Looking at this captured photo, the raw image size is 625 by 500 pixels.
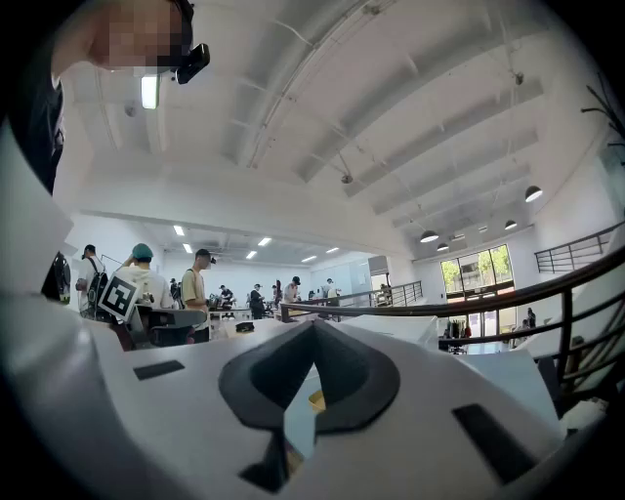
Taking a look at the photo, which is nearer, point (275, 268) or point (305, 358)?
point (305, 358)

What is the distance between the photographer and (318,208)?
329.9 centimetres

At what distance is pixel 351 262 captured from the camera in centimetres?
588.6

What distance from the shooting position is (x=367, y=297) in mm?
4027

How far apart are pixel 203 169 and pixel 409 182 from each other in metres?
4.683

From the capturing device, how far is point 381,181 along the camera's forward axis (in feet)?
11.303

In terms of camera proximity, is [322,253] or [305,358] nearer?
[305,358]

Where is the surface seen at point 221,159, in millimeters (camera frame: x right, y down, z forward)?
(-1723, -1634, 2178)

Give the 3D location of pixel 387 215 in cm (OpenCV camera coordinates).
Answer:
(254.3, -119.9, 486.7)

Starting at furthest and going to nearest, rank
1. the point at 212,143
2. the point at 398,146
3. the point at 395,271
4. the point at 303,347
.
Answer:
1. the point at 395,271
2. the point at 398,146
3. the point at 212,143
4. the point at 303,347

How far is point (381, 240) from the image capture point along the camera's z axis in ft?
15.006

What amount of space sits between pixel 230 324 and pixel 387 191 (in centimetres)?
471.9

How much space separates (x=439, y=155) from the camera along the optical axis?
2420mm

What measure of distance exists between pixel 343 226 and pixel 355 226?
0.536 metres

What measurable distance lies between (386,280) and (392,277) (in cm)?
42.3

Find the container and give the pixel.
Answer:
(312, 399)

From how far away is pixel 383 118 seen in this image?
190.8 centimetres

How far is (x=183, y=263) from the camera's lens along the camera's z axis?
431.0cm
